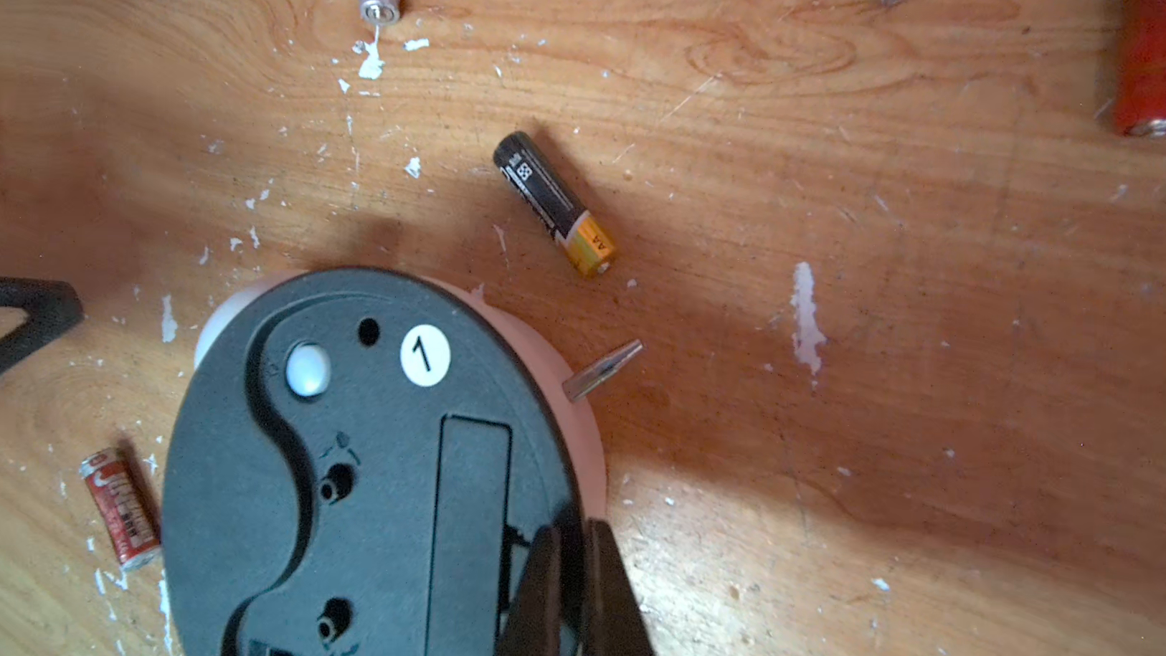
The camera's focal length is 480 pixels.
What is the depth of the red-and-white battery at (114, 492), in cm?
19.6
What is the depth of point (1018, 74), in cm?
12.2
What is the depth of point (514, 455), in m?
0.099
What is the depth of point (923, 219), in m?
0.127
